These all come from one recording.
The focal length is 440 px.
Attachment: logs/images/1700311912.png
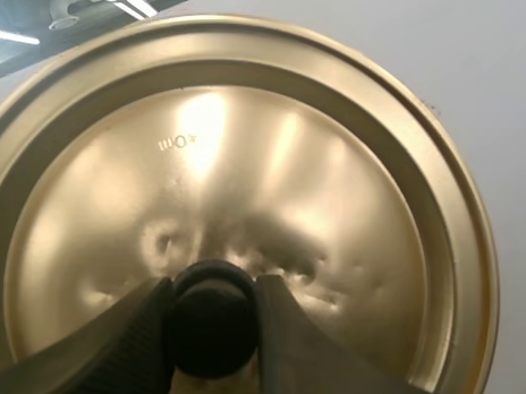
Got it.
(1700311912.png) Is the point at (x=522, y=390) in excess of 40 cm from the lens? yes
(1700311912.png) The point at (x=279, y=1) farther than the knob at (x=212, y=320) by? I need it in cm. 29.5
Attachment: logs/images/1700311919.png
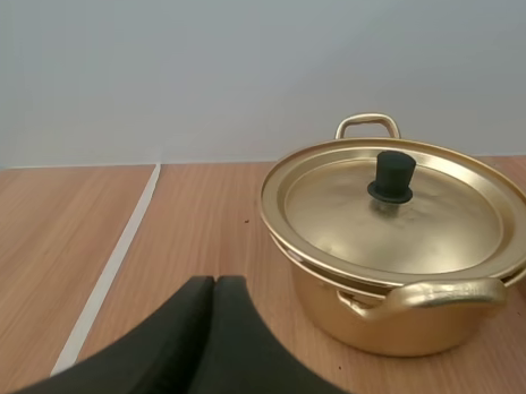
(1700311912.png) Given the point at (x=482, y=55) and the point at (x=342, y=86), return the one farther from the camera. point at (x=482, y=55)
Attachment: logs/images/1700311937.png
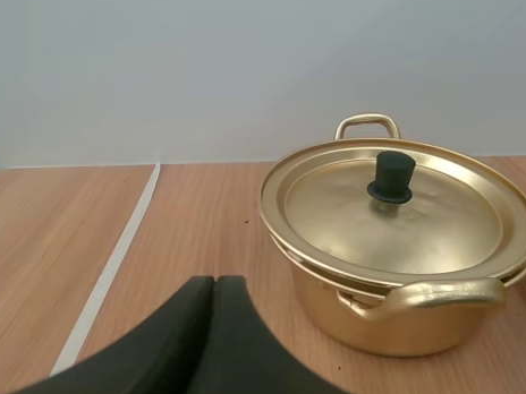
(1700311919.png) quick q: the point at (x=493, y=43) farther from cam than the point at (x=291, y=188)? yes
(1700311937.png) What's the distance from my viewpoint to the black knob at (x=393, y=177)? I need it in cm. 26.6
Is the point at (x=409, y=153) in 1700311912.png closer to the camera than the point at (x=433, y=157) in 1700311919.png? yes
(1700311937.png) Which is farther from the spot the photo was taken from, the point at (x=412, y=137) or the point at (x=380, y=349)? point at (x=412, y=137)
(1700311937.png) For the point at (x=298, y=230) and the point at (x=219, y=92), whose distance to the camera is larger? point at (x=219, y=92)
